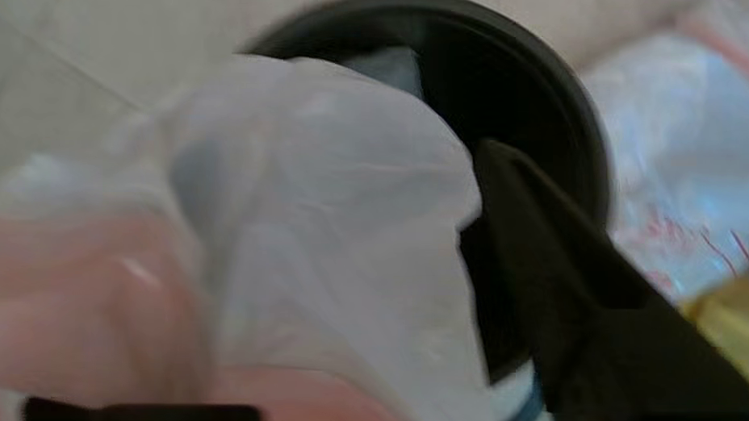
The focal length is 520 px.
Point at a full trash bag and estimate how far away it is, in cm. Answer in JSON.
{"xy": [705, 140], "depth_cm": 42.9}
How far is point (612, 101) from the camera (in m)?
0.46
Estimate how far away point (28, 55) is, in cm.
51.8
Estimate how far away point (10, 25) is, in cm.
51.1
